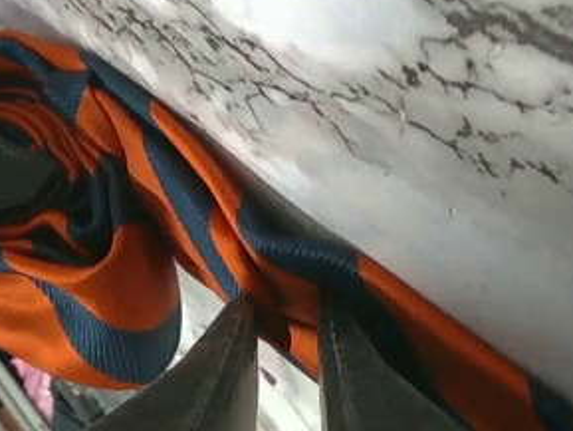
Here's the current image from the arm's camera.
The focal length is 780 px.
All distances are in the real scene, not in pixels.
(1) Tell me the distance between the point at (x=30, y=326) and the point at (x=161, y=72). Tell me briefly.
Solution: roughly 7.0cm
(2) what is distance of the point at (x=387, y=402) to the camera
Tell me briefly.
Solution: It's 9.2cm away.
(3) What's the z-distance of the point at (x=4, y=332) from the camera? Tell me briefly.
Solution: It's roughly 18.3cm from the lens.
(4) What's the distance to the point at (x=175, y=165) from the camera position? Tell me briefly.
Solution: Roughly 16.1cm from the viewpoint.
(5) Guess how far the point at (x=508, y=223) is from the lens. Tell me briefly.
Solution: Roughly 9.1cm from the viewpoint.
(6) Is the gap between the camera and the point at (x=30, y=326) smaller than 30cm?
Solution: Yes
